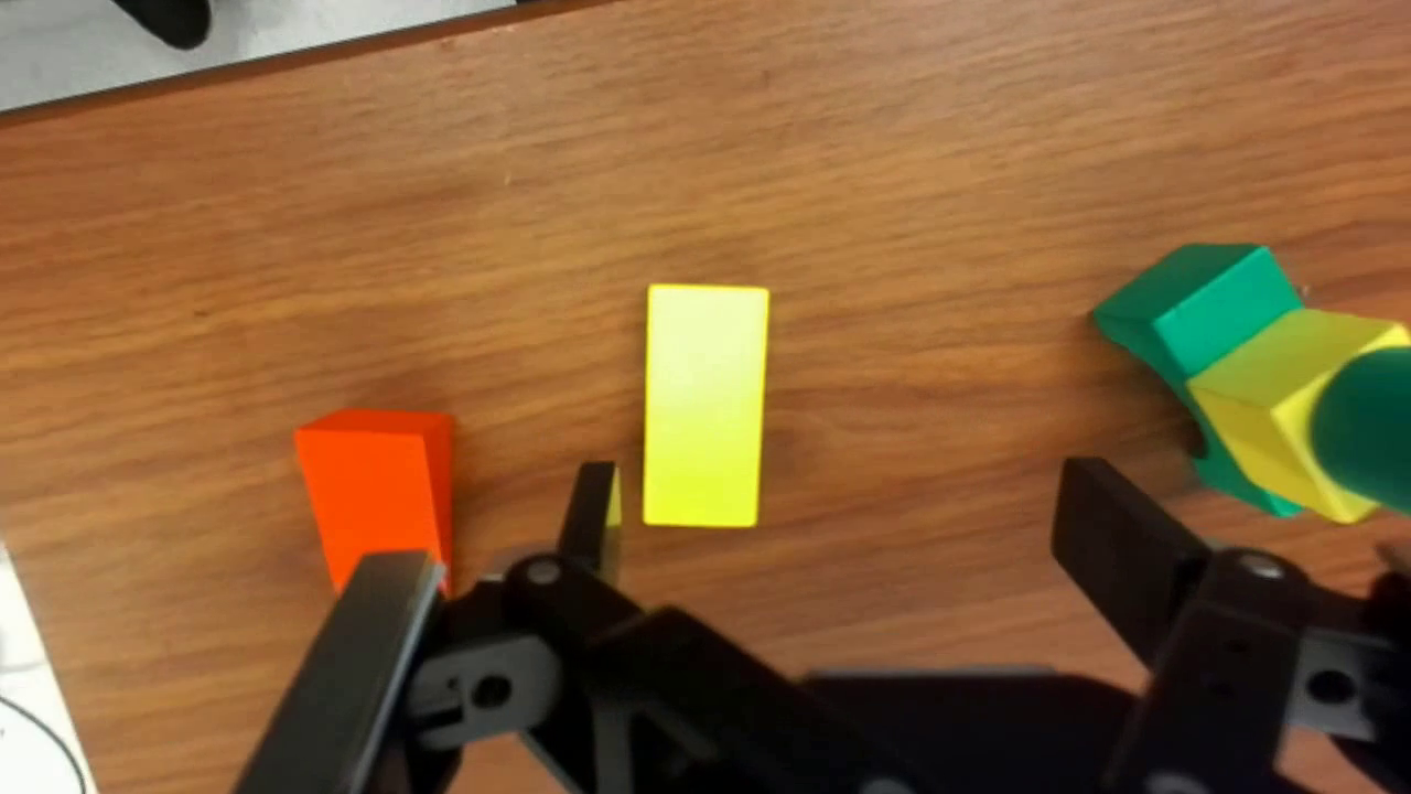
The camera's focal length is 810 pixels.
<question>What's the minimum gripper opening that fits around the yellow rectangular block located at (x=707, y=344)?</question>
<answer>About 28 millimetres.</answer>
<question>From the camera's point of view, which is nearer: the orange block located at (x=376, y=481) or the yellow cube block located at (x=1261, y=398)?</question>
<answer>the yellow cube block</answer>
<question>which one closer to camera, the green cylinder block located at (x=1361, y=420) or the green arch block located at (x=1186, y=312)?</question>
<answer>It looks like the green cylinder block is nearer.</answer>
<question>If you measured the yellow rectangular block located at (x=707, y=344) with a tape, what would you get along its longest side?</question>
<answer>59 millimetres or so.</answer>
